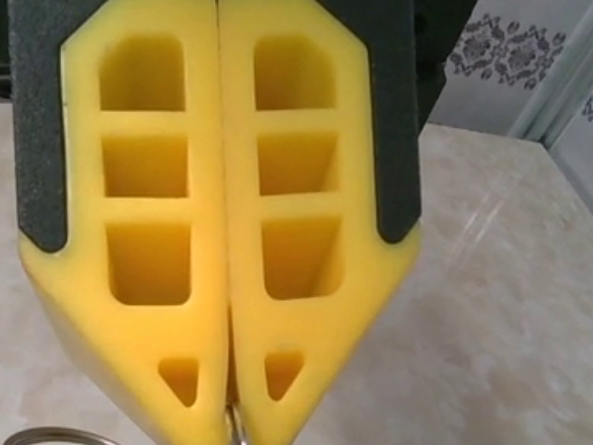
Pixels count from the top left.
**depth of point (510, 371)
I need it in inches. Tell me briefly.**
The estimated depth of point (510, 371) from the camera is 18.6 inches.

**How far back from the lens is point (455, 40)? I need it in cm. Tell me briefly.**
The camera is separated from point (455, 40) by 13.3 centimetres.

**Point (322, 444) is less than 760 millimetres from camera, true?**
yes

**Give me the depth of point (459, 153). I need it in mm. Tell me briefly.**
The distance from the camera to point (459, 153) is 705 millimetres.

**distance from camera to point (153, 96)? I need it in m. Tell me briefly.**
From where the picture was taken, point (153, 96) is about 0.088 metres away.

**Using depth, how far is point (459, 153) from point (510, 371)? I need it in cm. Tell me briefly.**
Going straight from point (459, 153) to point (510, 371) covers 29.4 centimetres.

